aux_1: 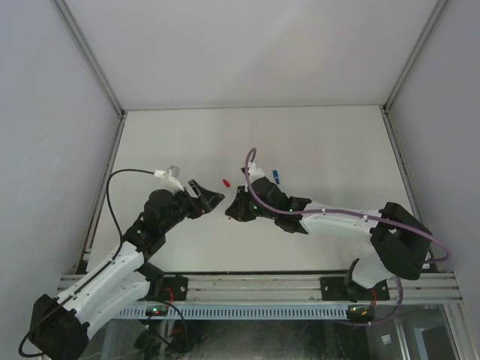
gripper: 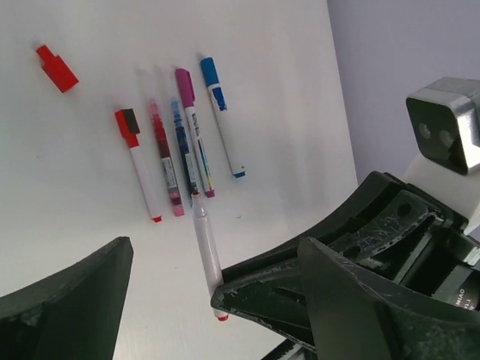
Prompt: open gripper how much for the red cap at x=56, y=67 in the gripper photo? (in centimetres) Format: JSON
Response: {"value_cm": 1.6}

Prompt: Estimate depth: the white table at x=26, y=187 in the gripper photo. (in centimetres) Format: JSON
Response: {"value_cm": 23.3}

